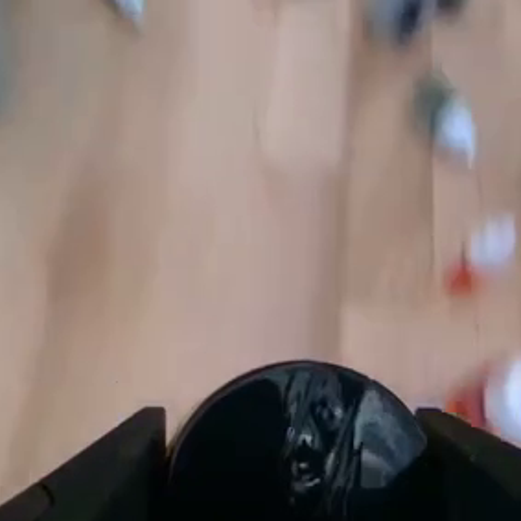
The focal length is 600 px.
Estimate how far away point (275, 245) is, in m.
0.30
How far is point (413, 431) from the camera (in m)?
0.09
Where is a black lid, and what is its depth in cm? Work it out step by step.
Pixel: (301, 486)
Edges: (162, 511), (442, 511)
Span in the image = 442 − 162 = 280 px
True span ≈ 4.2 cm
Depth = focal length × true span ÷ span in the image = 600 × 4.2 ÷ 280 = 9.0 cm
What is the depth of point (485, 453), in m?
0.08
